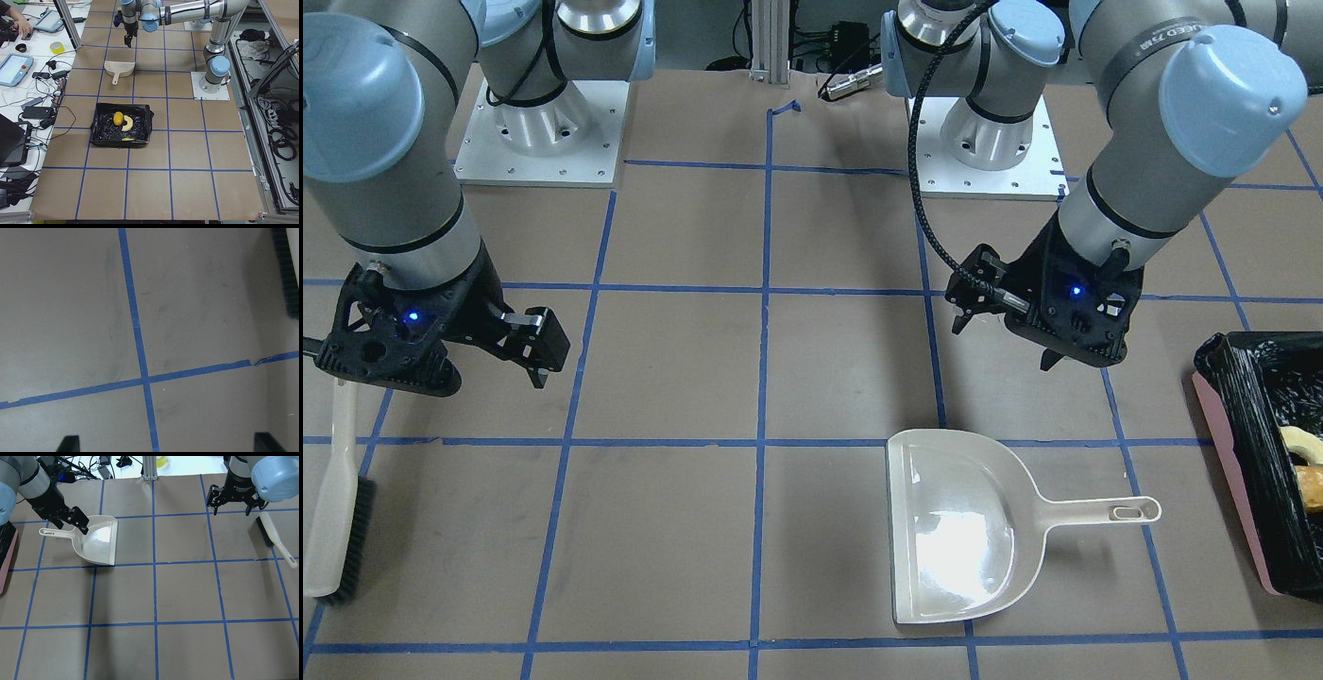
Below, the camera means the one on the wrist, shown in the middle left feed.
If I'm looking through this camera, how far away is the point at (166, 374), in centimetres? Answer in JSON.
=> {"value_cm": 40.2}
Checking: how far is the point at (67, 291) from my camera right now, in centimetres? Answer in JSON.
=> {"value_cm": 37.3}
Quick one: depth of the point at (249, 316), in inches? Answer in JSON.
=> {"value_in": 15.9}
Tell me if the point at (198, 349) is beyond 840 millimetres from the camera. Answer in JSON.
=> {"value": false}
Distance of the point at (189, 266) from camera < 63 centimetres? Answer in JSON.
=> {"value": true}
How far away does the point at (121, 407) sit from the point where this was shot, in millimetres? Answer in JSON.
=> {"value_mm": 401}
